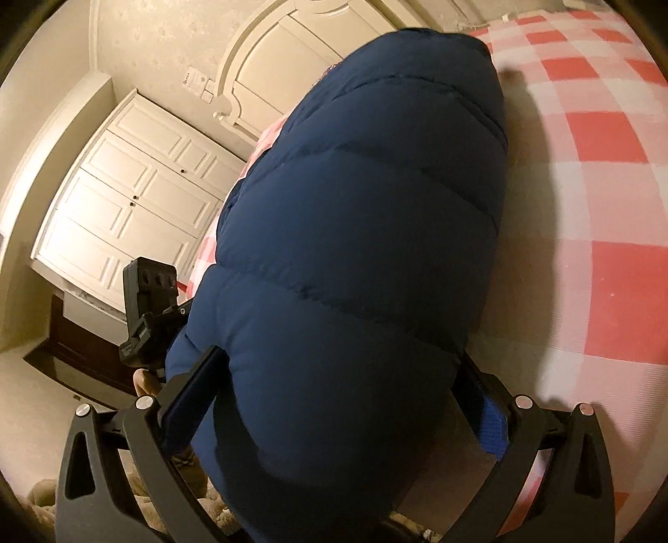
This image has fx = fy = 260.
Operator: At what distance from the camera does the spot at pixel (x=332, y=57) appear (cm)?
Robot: approx. 90.6 centimeters
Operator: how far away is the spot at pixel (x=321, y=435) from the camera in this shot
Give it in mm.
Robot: approx. 67 millimeters
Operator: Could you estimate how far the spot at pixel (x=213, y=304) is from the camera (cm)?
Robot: approx. 10.2 centimeters
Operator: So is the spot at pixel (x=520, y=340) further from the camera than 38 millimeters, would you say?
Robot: yes
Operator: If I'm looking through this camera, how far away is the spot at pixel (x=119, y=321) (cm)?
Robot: approx. 144.5 centimeters
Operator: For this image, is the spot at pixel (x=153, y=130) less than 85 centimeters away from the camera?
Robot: no
